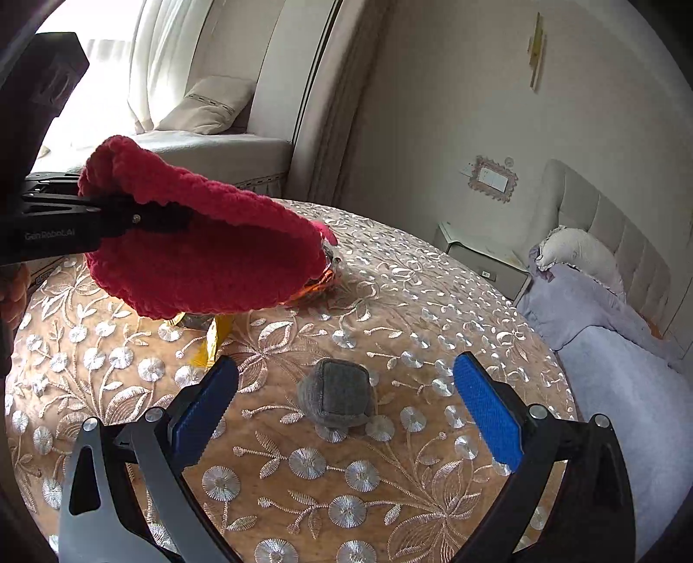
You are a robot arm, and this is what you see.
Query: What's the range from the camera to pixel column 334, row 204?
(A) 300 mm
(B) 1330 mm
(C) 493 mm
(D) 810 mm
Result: B
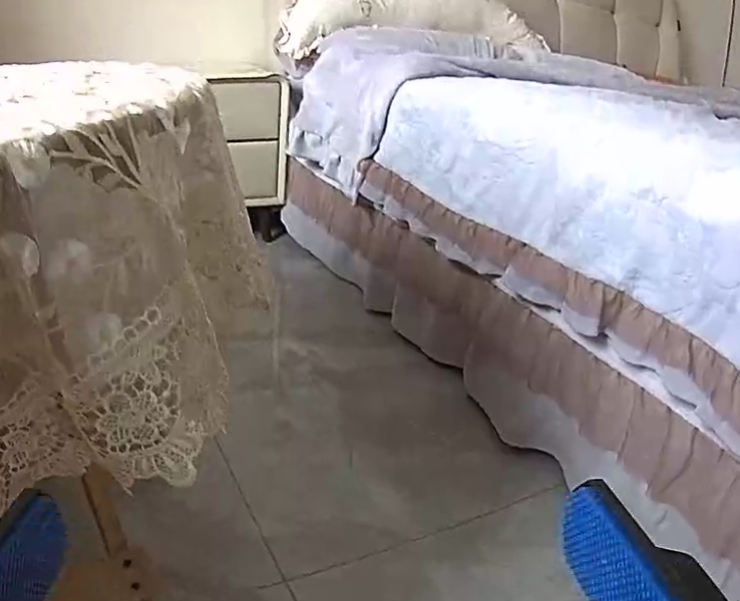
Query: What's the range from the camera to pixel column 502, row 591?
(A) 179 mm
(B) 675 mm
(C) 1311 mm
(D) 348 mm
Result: B
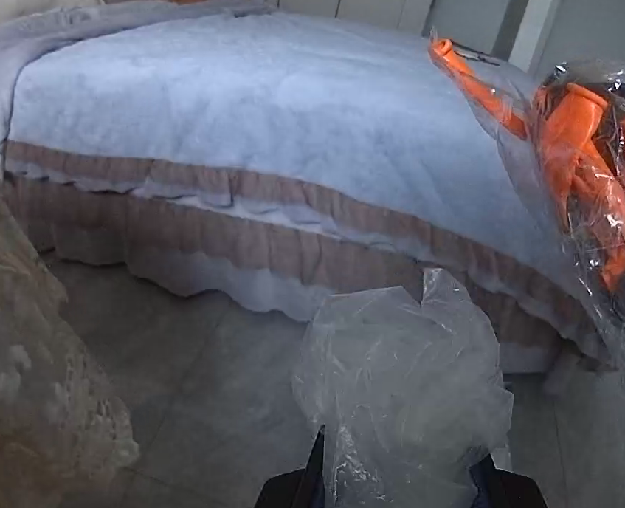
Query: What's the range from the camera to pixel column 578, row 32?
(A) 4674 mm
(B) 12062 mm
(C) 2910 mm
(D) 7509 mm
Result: C
